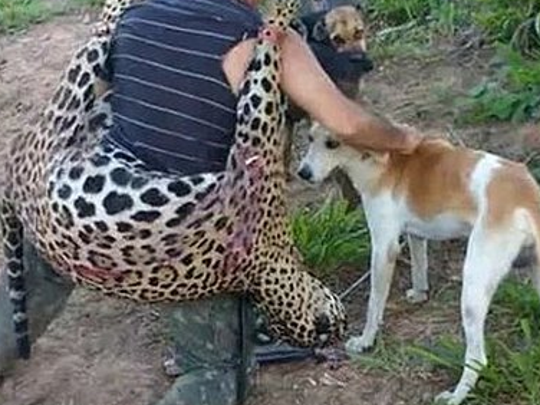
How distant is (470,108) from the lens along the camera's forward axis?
571 centimetres

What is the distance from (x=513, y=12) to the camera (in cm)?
600

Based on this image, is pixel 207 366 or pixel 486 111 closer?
pixel 207 366

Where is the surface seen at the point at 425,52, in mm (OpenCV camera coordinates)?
(798, -769, 6382)

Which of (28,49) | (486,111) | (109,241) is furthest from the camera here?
(28,49)

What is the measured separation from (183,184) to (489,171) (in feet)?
3.39

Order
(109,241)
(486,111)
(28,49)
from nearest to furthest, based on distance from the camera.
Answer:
(109,241), (486,111), (28,49)

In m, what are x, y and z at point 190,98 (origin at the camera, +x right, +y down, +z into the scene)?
(-0.23, -0.30, 3.67)

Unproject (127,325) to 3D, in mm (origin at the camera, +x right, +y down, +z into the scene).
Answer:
(-536, 462, 4724)

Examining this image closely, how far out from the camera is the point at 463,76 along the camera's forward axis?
607cm

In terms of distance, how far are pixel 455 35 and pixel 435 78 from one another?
427mm

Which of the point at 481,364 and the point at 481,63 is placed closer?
the point at 481,364

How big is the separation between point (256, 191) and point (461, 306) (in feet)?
2.89

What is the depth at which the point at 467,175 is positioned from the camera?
4047 millimetres

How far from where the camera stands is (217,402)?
3963mm

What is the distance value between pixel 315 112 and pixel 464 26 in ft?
9.41

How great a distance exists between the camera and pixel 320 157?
14.3 ft

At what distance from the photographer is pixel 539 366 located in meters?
3.91

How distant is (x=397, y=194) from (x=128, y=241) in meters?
1.06

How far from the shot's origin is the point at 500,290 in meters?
4.40

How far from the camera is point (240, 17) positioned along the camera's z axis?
12.1ft

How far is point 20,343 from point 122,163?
0.98m

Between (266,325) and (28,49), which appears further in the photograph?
(28,49)
